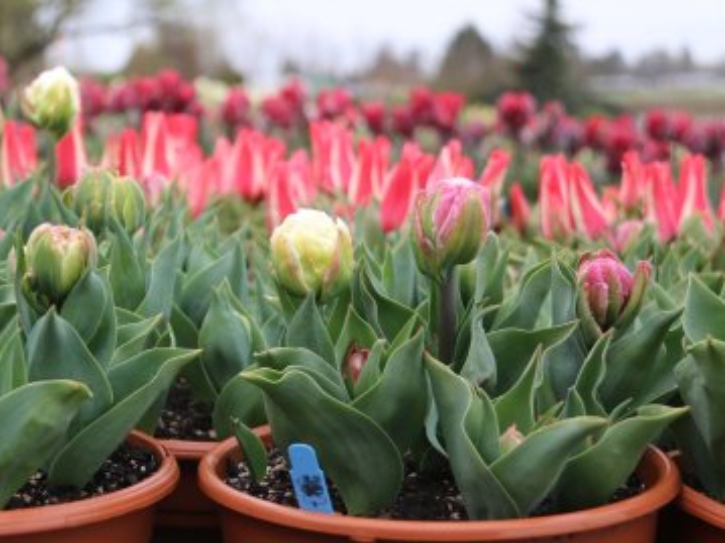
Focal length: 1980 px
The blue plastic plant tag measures 20 mm across.
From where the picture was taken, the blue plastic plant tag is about 1162 mm away.
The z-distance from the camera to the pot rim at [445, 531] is 1118 mm.
